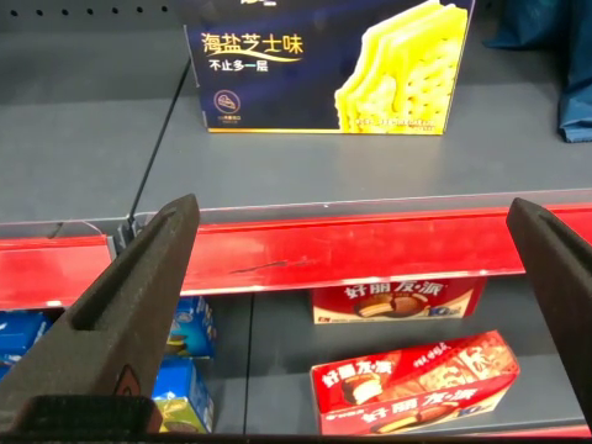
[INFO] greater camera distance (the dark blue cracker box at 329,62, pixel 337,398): Pixel 337,398
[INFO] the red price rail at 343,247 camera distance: 0.24 m
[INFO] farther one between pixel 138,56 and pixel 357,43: Pixel 138,56
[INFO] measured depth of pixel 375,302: 0.63 m
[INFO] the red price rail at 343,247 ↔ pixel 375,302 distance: 0.42 m
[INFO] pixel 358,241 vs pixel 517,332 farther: Pixel 517,332
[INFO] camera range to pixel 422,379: 0.48 m
